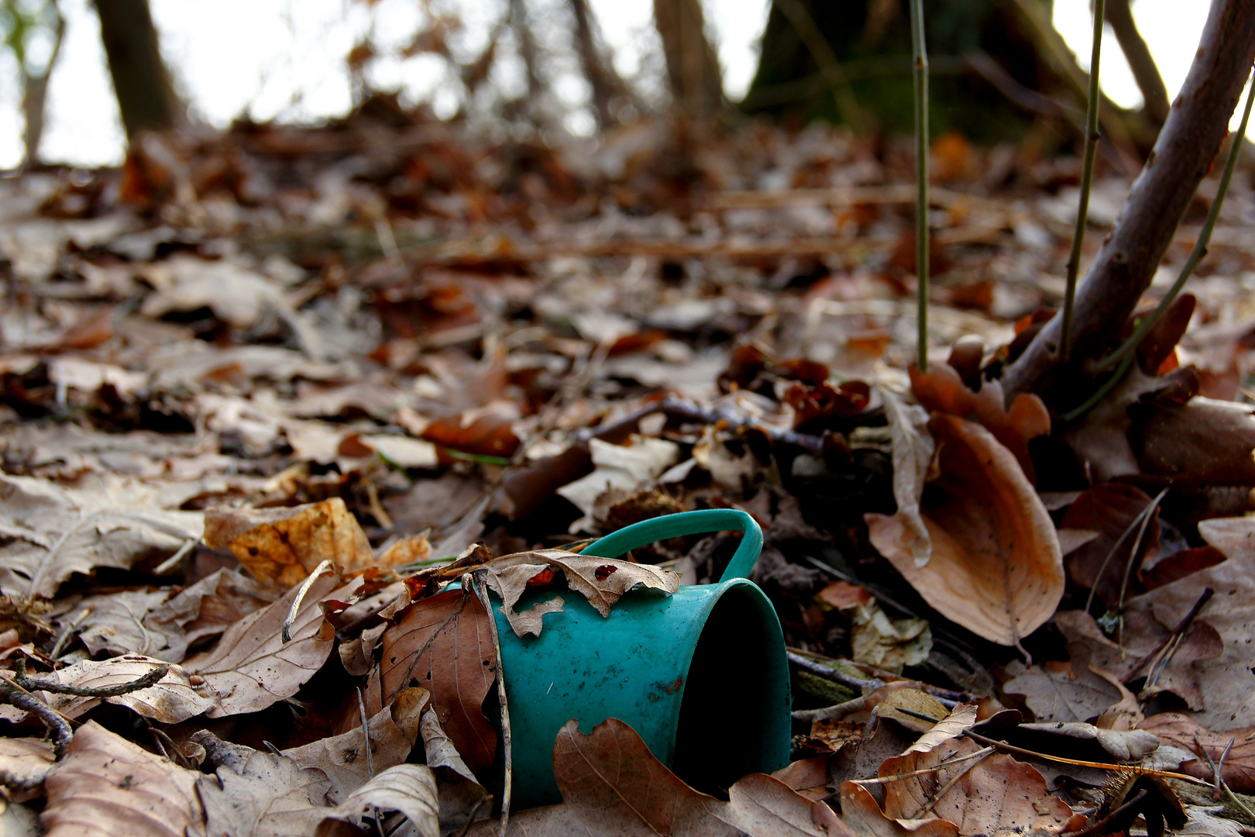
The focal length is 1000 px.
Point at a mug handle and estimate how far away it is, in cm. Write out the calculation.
Position in the image: (688, 527)
Edges: (584, 547), (762, 536)
Size in pixels = √((762 − 584)² + (547 − 536)²) = 178 px
Real size ≈ 5.8 cm
Depth = focal length × real size / size in pixels = 1000 × 5.8 / 178 = 32.6 cm
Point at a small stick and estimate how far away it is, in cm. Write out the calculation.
Position in the image: (88, 689)
Edges: (14, 683), (165, 675)
Size in pixels = √((165 − 14)² + (683 − 675)²) = 151 px
Real size ≈ 4.2 cm
Depth = focal length × real size / size in pixels = 1000 × 4.2 / 151 = 27.8 cm
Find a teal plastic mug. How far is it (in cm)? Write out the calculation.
Position in the image: (655, 668)
Edges: (510, 708), (781, 635)
Size in pixels = √((781 − 510)² + (708 − 635)²) = 281 px
Real size ≈ 8.4 cm
Depth = focal length × real size / size in pixels = 1000 × 8.4 / 281 = 29.9 cm
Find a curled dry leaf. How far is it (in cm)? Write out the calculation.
Position in the image: (981, 539)
Edges: (935, 418), (1018, 642)
Size in pixels = √((1018 − 935)² + (642 − 418)²) = 239 px
Real size ≈ 9.0 cm
Depth = focal length × real size / size in pixels = 1000 × 9.0 / 239 = 37.7 cm
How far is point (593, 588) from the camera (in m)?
0.306
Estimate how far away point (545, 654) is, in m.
0.298
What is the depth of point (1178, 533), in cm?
39.8
